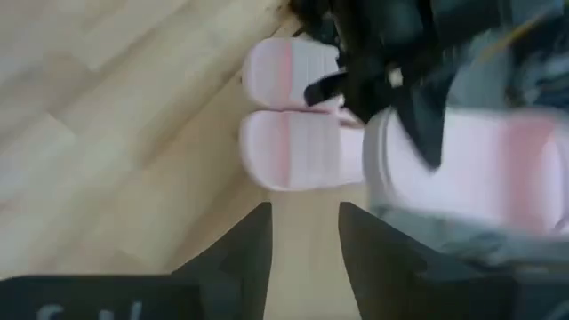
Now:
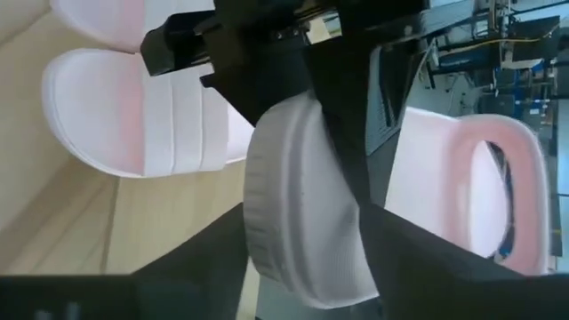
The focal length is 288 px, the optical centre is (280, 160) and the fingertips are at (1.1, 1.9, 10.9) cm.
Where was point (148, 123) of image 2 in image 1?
[293, 153]
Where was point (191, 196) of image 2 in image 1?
[315, 206]
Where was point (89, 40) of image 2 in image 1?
[259, 106]
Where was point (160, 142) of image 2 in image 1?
[299, 165]
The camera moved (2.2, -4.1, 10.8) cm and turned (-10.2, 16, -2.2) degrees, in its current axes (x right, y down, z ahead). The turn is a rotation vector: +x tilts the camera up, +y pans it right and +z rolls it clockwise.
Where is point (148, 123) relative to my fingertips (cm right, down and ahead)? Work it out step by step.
In image 1: (293, 153)
Lens distortion: small
Corrected for the turn = (293, 153) rotated by (10.2, -16, 2.2) degrees = (212, 99)
Parallax in x = 212 - 148 = 64 px
Pixels from centre = 212 - 280 = -68 px
Depth = (focal length * move right - pixels from centre * move ahead) / parallax = (288 * 2.2 - (-68) * 10.8) / 64 = (633.6 - (-734.4)) / 64 = 1368 / 64 = 21.4 cm
Right of the camera = (x - centre x) * depth / focal length = (148 - 280) * 21.4 / 288 = -9.8 cm
Down from the camera = (y - centre y) * depth / focal length = (123 - 160) * 21.4 / 288 = -2.7 cm
From the fingertips = (right, down, depth) - fingertips = (-9.8, -2.7, 21.4) - (1.1, 1.9, 10.9) = (-10.9, -4.6, 10.5) cm
Is that point where the fingertips would close? no
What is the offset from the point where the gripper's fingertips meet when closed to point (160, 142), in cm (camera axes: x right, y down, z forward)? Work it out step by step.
In image 1: (299, 165)
Lens distortion: small
Corrected for the turn = (299, 165) rotated by (10.2, -16, 2.2) degrees = (218, 112)
Parallax in x = 218 - 160 = 58 px
Pixels from centre = 218 - 280 = -62 px
Depth = (focal length * move right - pixels from centre * move ahead) / parallax = (288 * 2.2 - (-62) * 10.8) / 58 = (633.6 - (-669.6)) / 58 = 1303.2 / 58 = 22.5 cm
Right of the camera = (x - centre x) * depth / focal length = (160 - 280) * 22.5 / 288 = -9.4 cm
Down from the camera = (y - centre y) * depth / focal length = (142 - 160) * 22.5 / 288 = -1.4 cm
From the fingertips = (right, down, depth) - fingertips = (-9.4, -1.4, 22.5) - (1.1, 1.9, 10.9) = (-10.5, -3.3, 11.6) cm
Is that point where the fingertips would close? no
